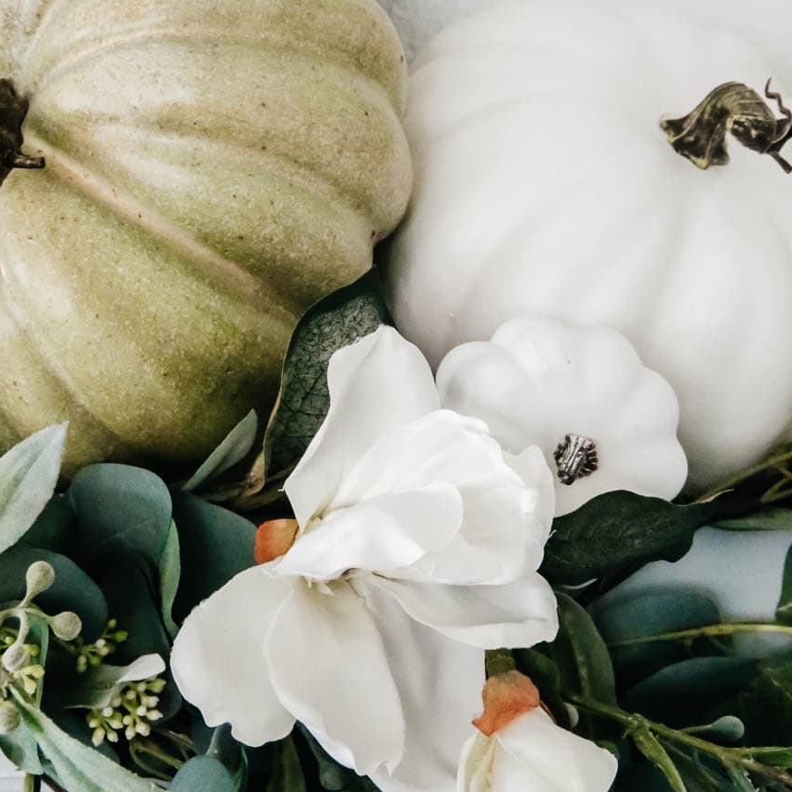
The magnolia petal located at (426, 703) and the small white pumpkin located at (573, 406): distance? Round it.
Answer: It's about 11 cm.
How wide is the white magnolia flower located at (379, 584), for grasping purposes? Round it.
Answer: I'd estimate 11 cm.
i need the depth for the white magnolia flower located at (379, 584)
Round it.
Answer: Close to 40 cm.
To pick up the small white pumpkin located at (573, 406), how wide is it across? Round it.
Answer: About 9 cm, judging by the image.
